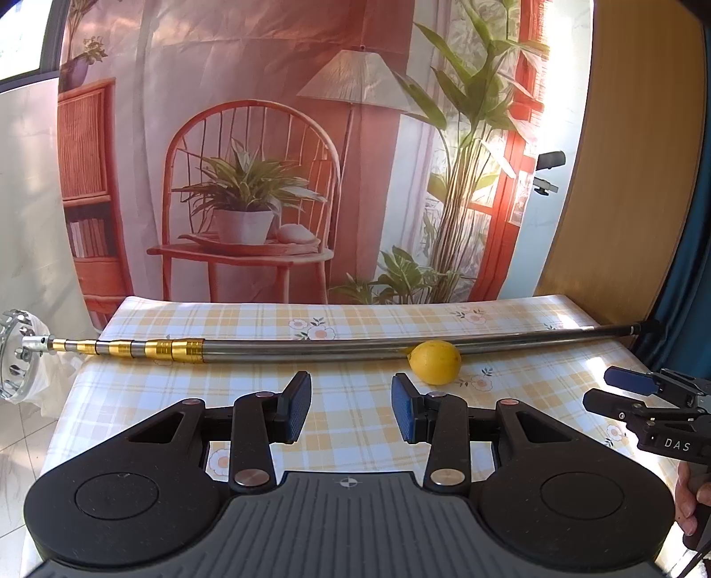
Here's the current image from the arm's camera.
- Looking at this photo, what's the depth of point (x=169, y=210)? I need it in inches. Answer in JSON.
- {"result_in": 27}
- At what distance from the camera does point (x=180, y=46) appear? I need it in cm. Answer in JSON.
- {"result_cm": 48}
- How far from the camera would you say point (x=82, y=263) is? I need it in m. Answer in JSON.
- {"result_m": 0.69}
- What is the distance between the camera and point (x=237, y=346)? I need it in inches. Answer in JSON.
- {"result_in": 15}
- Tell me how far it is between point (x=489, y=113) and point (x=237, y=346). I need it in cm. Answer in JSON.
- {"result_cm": 73}
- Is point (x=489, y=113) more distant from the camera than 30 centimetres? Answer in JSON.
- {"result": true}
